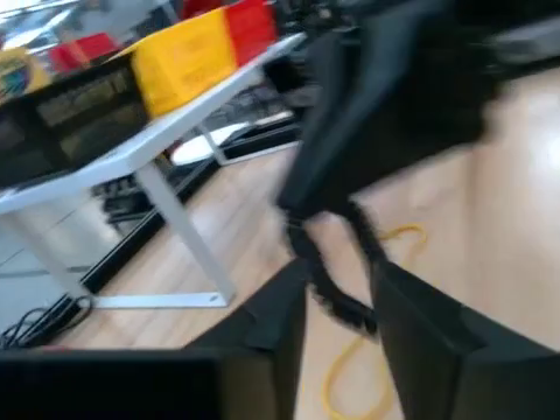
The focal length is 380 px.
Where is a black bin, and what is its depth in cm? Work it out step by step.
Pixel: (60, 126)
Endpoints: (32, 92), (64, 172)
Apparent size = √((64 - 32)² + (172 - 92)²) = 86 px
True size ≈ 5.4 cm
Depth = focal length × true size / apparent size = 380 × 5.4 / 86 = 23.9 cm
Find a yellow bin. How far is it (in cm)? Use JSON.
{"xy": [183, 56], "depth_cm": 32.2}
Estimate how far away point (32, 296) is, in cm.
273.4
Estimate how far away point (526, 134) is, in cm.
32.5
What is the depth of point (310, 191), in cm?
12.9
